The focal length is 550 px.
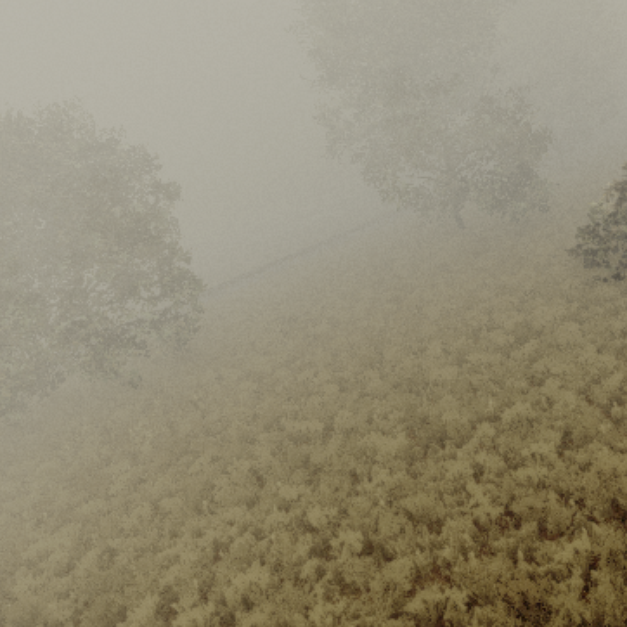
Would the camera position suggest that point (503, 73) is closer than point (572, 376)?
No

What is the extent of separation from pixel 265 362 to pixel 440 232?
2024cm

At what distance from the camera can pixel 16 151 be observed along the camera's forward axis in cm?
2091

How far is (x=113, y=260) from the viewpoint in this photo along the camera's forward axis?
23.8 meters

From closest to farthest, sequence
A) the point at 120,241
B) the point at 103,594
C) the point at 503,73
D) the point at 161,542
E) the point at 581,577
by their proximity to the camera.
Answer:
1. the point at 581,577
2. the point at 103,594
3. the point at 161,542
4. the point at 120,241
5. the point at 503,73

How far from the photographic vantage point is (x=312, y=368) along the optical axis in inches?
774

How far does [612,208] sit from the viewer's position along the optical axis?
1664 centimetres

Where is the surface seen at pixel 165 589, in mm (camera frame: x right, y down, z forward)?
(-2471, 4636, 10782)

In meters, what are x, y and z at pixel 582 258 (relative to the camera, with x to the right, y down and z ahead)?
(10.07, -2.06, 19.72)

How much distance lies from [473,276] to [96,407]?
16192mm

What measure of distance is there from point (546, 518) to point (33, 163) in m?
22.6

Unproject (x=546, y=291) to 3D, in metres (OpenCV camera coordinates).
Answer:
(7.89, -0.78, 18.13)

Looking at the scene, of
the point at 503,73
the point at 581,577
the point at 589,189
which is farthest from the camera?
the point at 503,73

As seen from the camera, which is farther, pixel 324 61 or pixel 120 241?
pixel 324 61

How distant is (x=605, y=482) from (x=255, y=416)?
1064 centimetres

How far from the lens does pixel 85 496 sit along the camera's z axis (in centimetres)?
1565

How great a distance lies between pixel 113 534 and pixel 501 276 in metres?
15.7

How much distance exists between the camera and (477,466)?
10.9 meters

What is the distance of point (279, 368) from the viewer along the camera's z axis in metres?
20.2

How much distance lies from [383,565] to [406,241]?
2933 cm
